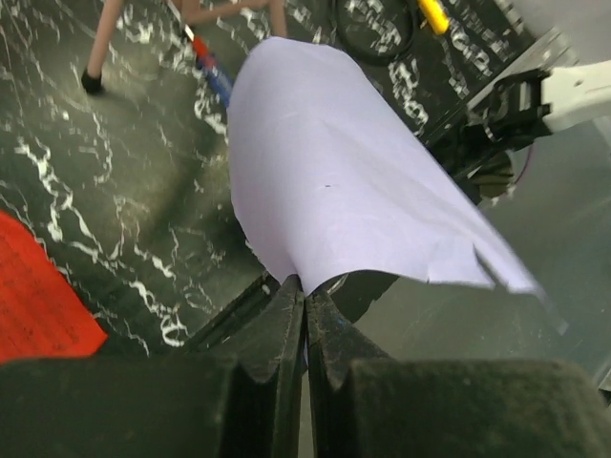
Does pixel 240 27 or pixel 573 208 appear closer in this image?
pixel 240 27

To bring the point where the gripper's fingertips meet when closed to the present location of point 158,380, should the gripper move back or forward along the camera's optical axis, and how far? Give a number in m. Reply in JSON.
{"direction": "back", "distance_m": 0.117}

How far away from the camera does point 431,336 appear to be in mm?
577

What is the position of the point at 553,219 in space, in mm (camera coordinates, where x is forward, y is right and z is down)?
(674, 411, -15)

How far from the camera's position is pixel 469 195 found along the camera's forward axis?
628 millimetres

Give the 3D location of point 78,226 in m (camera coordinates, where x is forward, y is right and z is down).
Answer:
(0.455, -0.250, -0.003)

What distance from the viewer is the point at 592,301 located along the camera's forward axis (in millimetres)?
682

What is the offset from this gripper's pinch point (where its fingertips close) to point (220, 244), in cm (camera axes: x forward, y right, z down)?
(35.2, -10.2, 0.0)

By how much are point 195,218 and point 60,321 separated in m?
0.18

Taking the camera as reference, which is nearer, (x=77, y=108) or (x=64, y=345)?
(x=64, y=345)

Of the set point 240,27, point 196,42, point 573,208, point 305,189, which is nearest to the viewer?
point 305,189

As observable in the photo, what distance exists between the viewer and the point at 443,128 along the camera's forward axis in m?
0.62

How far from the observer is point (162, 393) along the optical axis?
0.105ft

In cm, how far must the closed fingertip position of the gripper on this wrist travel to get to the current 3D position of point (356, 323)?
41.4

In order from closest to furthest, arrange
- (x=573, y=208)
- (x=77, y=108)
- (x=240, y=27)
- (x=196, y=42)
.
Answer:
(x=77, y=108), (x=196, y=42), (x=240, y=27), (x=573, y=208)

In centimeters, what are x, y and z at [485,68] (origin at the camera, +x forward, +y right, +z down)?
(66.7, 29.4, -26.2)

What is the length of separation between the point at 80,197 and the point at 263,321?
1.432ft

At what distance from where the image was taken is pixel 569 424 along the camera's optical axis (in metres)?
0.03

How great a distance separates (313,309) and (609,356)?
79.3 cm

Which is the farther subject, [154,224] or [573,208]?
[573,208]

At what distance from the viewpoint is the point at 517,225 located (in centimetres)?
64.8

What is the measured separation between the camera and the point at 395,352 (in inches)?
21.92

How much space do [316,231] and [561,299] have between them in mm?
668

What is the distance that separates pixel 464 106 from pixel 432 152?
10.7cm

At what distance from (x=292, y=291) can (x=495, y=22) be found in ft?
2.44

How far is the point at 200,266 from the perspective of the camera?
19.32 inches

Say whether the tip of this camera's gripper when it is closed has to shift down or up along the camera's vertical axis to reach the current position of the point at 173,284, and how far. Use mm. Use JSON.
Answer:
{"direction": "down", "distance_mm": 46}
